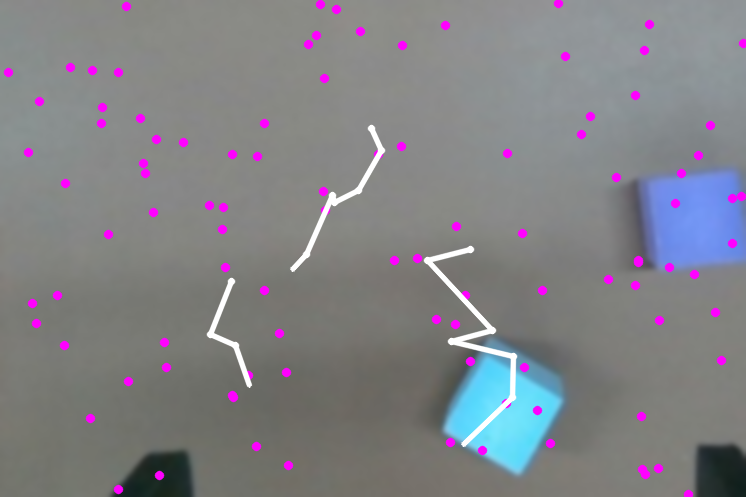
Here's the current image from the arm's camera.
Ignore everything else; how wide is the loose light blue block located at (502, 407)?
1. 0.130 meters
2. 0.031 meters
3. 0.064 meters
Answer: 3.
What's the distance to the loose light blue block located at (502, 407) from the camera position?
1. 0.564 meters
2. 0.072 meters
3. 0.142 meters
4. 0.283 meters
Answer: 1.
